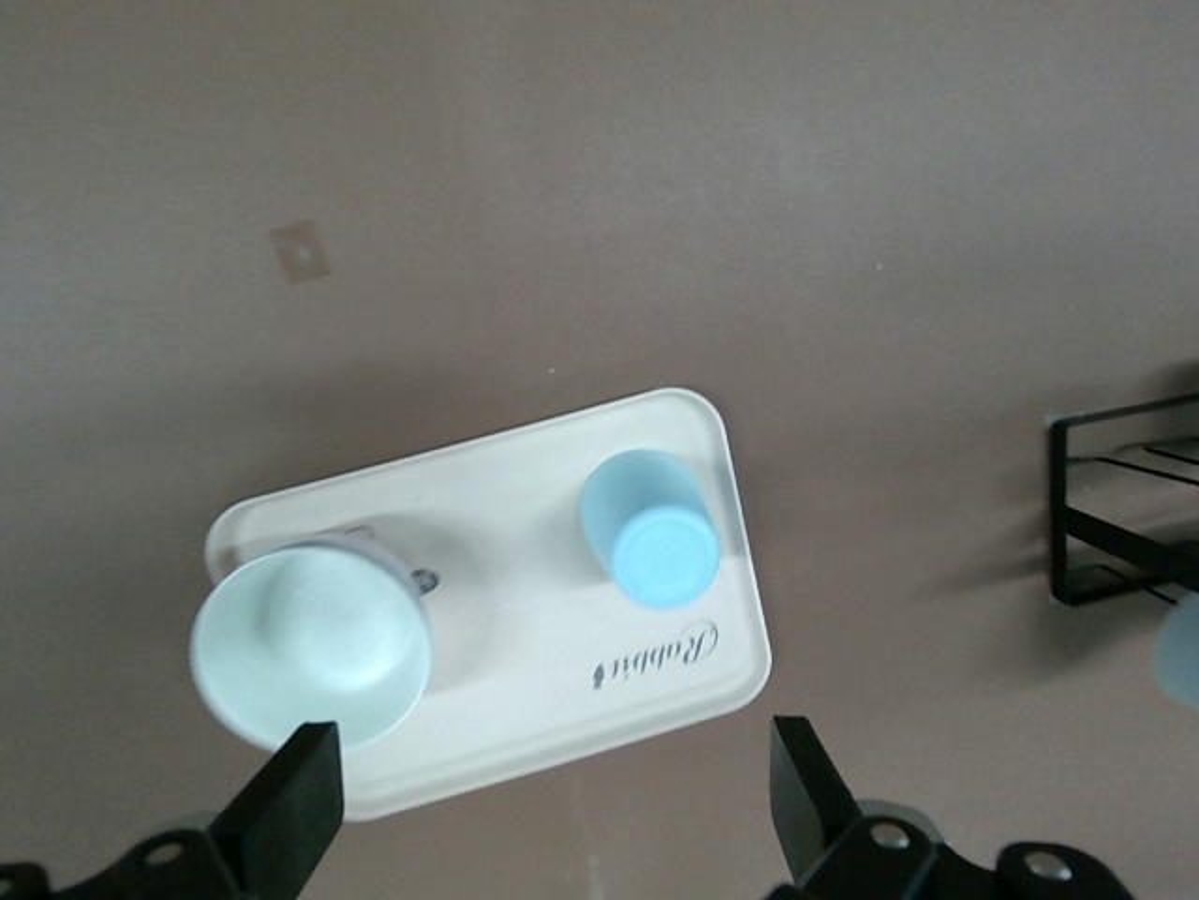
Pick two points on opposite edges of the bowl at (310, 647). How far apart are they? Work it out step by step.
Physical span ≈ 12.1 cm
Edges: (189, 647), (429, 641)
Span in the image = √((429 - 189)² + (647 - 641)²) = 240 px
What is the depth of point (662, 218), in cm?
40.5
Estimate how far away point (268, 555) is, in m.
0.37
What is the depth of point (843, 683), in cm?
49.5
